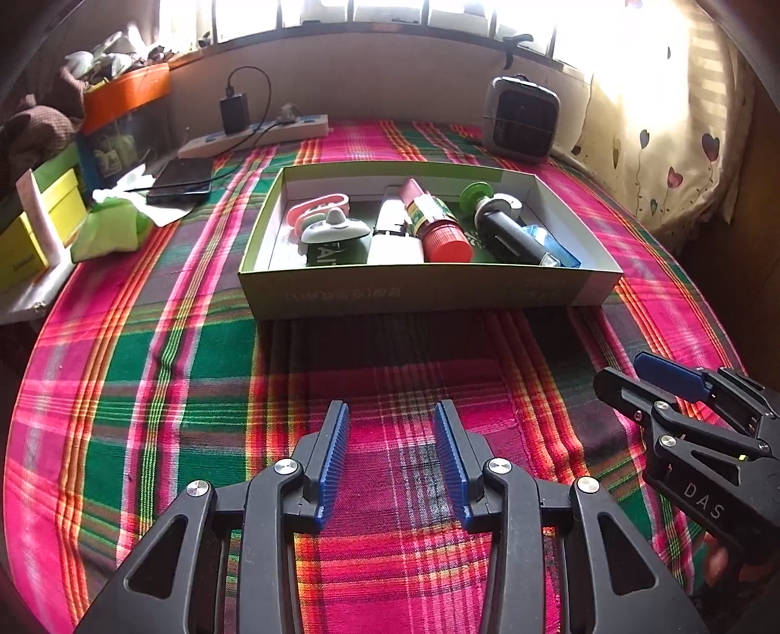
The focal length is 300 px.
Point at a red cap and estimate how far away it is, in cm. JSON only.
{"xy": [445, 243], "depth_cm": 16.6}
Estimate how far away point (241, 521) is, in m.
0.061
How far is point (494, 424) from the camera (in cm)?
13.2
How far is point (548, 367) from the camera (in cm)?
15.3
